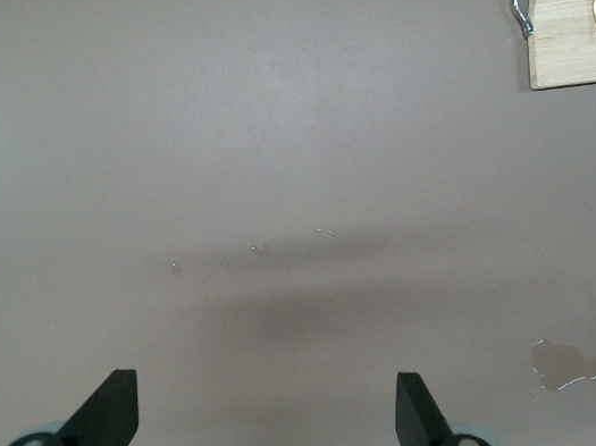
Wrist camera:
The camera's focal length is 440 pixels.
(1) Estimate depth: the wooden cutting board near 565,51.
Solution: 50.2 cm
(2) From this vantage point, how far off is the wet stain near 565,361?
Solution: 56.4 cm
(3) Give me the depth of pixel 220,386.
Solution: 57.8 cm
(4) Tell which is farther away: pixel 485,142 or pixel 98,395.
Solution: Pixel 485,142
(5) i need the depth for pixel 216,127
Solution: 52.7 cm
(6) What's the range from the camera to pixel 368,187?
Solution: 53.5 cm
